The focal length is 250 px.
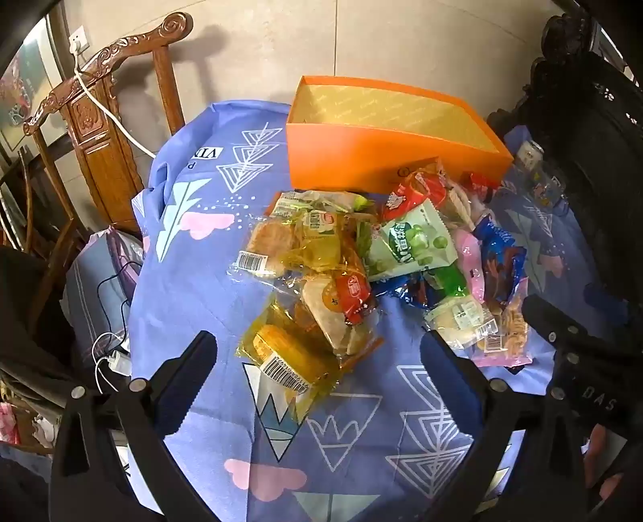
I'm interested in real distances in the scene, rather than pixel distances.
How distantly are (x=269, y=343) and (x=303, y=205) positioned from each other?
18.6 cm

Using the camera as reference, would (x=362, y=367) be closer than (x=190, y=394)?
No

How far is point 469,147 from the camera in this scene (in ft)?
0.855

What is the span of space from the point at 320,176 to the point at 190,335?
0.275 meters

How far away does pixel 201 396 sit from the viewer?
224mm

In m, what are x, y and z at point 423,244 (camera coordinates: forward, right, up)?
(0.241, 0.110, 0.021)

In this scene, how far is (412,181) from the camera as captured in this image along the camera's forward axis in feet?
0.864

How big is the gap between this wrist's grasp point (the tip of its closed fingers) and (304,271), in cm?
10.6

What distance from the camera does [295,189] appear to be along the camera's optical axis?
0.365 m

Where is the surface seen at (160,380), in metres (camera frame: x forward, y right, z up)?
(0.064, -0.052, -0.039)

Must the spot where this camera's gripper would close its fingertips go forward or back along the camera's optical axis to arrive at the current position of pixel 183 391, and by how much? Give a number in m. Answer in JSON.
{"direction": "back", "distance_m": 0.061}

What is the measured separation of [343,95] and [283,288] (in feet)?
1.287

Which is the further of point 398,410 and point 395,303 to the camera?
point 395,303

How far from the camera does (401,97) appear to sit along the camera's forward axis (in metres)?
0.392

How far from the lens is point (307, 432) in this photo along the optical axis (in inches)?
8.26

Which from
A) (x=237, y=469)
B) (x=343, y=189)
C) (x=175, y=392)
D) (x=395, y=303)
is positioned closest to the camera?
(x=175, y=392)

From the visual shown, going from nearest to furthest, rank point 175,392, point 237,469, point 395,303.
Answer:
point 175,392 < point 237,469 < point 395,303

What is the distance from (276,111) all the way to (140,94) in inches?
15.70

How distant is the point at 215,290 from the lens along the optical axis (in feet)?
0.946

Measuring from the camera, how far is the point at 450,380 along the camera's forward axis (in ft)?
0.243

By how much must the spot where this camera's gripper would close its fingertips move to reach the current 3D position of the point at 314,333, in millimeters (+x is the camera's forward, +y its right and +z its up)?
(105, -3, -33)

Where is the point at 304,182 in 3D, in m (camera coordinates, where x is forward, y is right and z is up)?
(0.350, -0.020, 0.121)

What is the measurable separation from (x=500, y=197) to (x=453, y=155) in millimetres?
192

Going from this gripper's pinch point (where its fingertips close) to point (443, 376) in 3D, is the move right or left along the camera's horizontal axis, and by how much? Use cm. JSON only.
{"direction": "right", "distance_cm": 4.9}

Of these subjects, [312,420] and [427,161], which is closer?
[312,420]

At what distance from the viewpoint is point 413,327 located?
265 millimetres

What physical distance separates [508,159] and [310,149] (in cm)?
29.6
